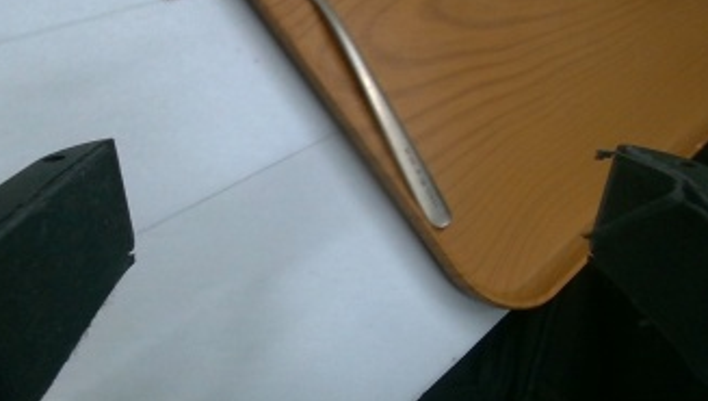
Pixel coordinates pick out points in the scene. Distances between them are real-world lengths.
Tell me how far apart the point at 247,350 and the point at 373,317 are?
0.050 metres

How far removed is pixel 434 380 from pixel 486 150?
11.3 cm

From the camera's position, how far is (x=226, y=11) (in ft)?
0.707

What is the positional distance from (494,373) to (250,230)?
0.370ft

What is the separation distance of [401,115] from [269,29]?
0.075 metres

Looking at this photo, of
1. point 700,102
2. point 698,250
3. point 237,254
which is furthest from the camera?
point 700,102

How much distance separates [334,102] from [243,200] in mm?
60

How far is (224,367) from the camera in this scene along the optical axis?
155 millimetres

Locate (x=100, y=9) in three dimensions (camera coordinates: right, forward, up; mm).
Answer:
(-107, 191, 80)

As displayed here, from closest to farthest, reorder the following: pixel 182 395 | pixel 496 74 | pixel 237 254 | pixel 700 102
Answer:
pixel 182 395 < pixel 237 254 < pixel 496 74 < pixel 700 102

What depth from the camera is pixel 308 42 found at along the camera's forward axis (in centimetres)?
22.1

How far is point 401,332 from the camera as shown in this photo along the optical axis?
7.25 inches

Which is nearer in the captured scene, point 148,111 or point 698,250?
point 698,250

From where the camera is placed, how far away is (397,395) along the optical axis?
0.174 m

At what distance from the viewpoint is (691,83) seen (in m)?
0.327

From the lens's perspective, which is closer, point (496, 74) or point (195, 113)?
point (195, 113)

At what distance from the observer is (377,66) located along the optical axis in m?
0.231

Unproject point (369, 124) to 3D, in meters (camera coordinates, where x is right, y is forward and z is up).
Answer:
(0.007, 0.215, 0.034)

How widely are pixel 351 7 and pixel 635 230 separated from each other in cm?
19.7

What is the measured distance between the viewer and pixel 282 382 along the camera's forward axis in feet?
0.526

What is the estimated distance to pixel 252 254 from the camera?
0.174 m

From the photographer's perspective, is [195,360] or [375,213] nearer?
[195,360]

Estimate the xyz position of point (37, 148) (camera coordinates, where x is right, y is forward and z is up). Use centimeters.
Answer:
(-11.2, 16.0, 1.8)
